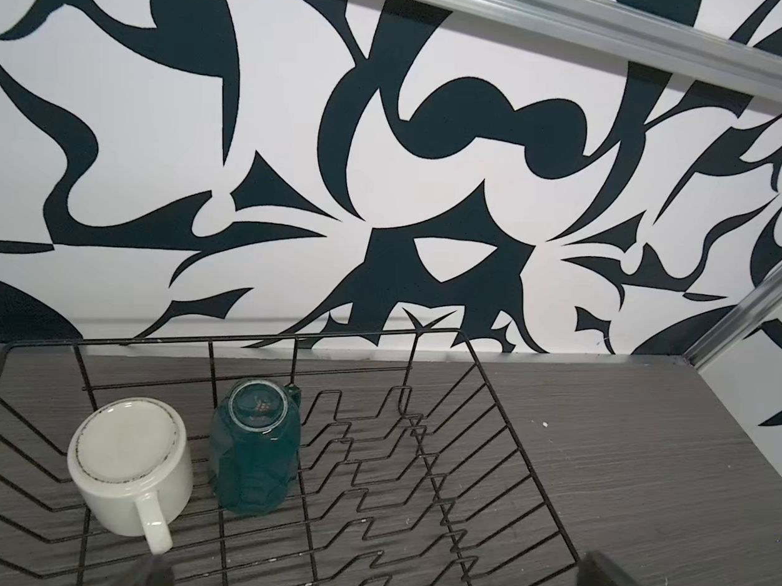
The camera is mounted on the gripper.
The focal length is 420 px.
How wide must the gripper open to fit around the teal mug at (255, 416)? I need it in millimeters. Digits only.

73

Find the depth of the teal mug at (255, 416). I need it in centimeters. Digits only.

33.1

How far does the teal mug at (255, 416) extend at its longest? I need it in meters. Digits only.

0.123

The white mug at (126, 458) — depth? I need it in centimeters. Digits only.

31.8

